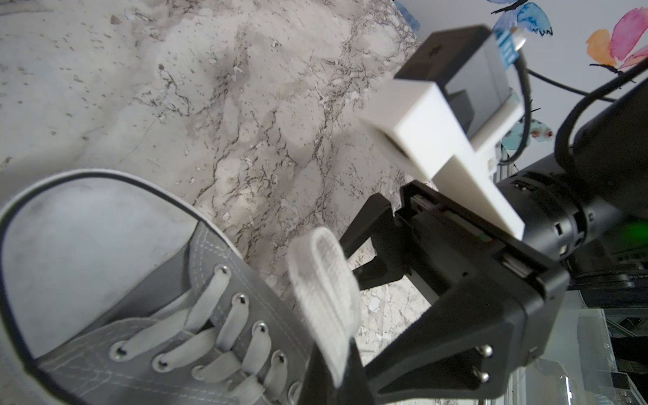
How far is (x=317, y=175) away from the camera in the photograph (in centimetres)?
23.6

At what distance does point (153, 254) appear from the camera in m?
0.110

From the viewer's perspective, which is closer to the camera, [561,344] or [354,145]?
[354,145]

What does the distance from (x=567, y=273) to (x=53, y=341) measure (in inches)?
7.81

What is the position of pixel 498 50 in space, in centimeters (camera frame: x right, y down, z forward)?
(6.0, -4.9, 8.4)

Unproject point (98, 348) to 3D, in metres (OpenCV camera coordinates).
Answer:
(-0.086, 0.052, 0.098)

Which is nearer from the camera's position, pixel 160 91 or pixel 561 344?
pixel 160 91

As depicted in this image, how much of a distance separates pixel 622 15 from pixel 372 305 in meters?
0.586

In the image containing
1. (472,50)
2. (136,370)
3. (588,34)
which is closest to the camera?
(472,50)

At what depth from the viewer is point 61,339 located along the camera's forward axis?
0.094m

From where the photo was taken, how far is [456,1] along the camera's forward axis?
18.60 inches

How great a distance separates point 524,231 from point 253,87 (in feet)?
0.729

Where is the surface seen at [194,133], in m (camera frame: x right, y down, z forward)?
(-0.092, -0.046, 0.182)

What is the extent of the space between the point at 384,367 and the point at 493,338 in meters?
0.043

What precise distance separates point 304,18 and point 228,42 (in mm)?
120

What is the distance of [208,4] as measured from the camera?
0.224 meters

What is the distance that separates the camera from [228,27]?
22.9 centimetres

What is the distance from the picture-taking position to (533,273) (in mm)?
103

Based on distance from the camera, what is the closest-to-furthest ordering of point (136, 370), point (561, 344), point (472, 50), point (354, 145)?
1. point (472, 50)
2. point (136, 370)
3. point (354, 145)
4. point (561, 344)

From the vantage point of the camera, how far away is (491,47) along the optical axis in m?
0.082

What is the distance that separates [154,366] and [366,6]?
1.584 feet

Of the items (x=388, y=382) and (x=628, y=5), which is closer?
(x=388, y=382)

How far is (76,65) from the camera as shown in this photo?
0.154 meters
